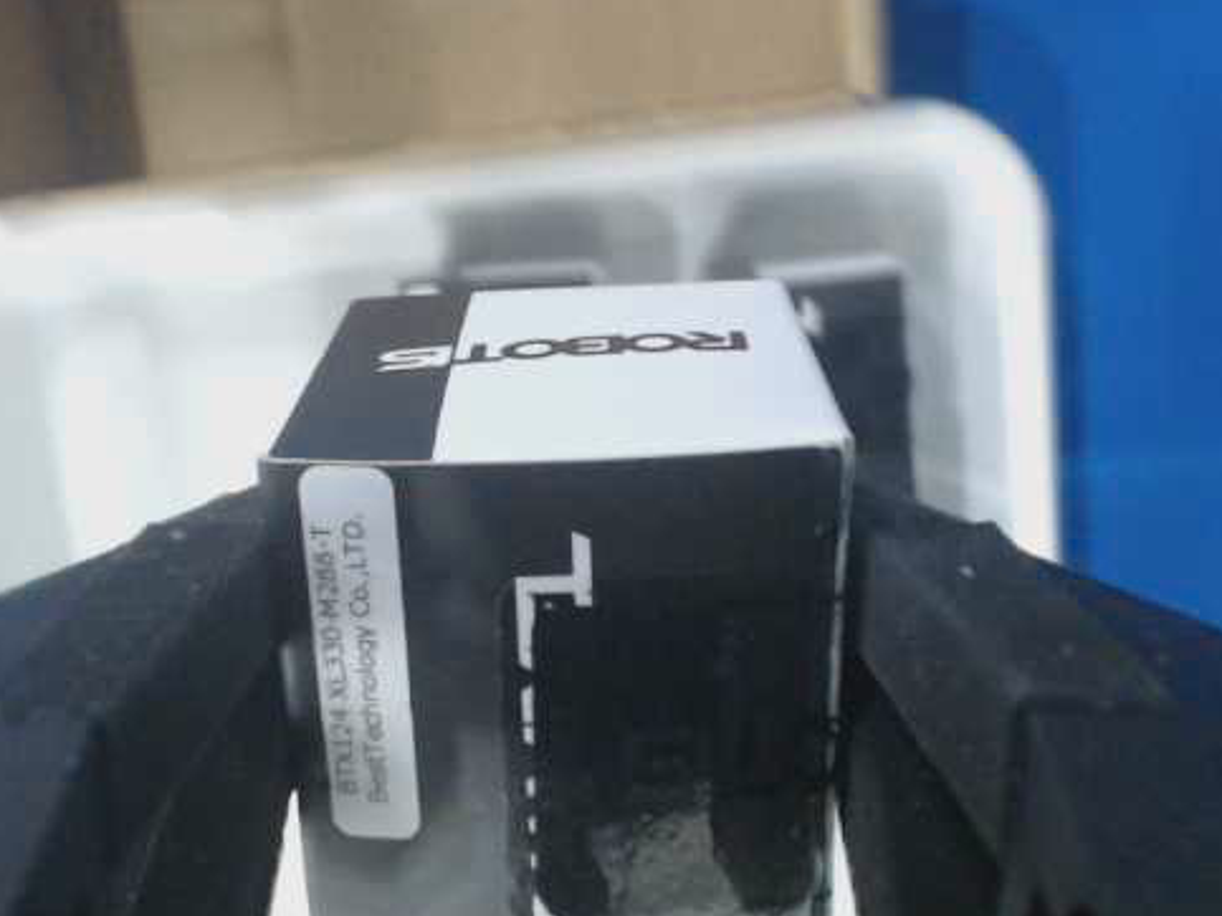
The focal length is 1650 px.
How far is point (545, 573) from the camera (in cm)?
12.6
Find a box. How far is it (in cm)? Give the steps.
Position in the image: (557, 502)
Endpoints: (287, 640), (838, 630)
Size in the image = sqrt((838 - 287)^2 + (640 - 630)^2) = 551 px
Physical size: about 4.4 cm
Distance = focal length * physical size / size in the image = 1650 * 4.4 / 551 = 13.2 cm
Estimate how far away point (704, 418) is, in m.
0.128
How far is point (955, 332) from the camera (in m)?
0.424
